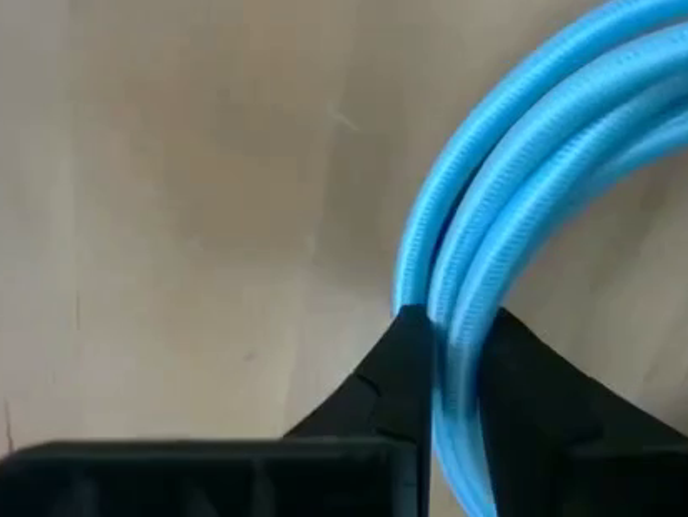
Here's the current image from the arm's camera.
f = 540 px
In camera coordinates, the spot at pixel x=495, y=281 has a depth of eight centimetres.
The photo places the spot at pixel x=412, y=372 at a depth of eight centimetres.
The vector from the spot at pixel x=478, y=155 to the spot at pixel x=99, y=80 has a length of six centimetres.
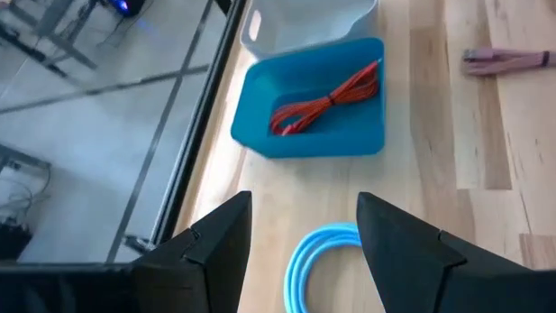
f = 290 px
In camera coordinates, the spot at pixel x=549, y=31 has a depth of thirty-three centimetres.
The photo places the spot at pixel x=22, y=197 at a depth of two hundred forty-five centimetres.
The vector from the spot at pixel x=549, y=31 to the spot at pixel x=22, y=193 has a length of three hundred thirty-three centimetres.
